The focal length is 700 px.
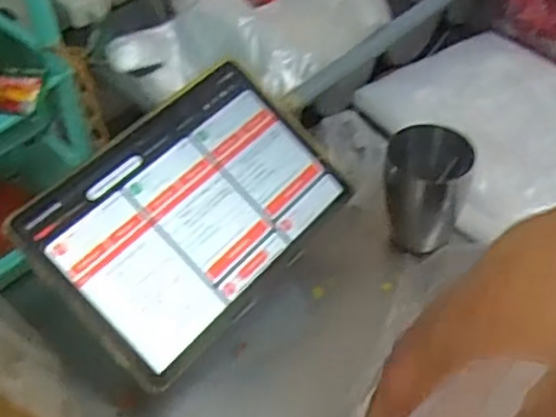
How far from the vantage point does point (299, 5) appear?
0.74 meters

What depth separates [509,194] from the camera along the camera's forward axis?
26.60 inches

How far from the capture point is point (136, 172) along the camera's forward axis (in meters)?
0.56

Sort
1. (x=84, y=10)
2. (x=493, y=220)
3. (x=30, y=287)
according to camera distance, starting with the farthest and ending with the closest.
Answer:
(x=84, y=10) > (x=493, y=220) > (x=30, y=287)

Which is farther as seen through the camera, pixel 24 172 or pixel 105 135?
pixel 24 172

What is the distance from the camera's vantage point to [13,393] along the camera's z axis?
413 mm

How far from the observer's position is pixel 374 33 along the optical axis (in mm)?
730

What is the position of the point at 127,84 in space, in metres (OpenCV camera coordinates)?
(-0.155, -0.128, 0.719)

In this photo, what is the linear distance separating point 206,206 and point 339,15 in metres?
0.29

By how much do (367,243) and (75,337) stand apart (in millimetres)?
281

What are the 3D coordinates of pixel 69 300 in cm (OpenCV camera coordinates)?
(-15.5, 6.8, 51.9)

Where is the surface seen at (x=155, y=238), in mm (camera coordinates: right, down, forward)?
(-97, 24, 554)

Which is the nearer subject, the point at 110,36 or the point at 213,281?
the point at 213,281

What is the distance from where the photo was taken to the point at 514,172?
2.234 feet

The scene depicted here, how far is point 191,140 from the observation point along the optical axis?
1.951ft

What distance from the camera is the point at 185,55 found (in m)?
0.75

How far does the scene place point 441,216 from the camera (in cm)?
62.5

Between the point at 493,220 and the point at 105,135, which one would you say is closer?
the point at 105,135

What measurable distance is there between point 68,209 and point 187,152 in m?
0.11

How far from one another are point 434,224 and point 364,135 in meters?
0.14

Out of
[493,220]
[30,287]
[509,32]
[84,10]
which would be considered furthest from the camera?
[509,32]

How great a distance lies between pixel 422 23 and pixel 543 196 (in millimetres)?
227

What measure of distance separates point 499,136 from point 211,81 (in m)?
0.30
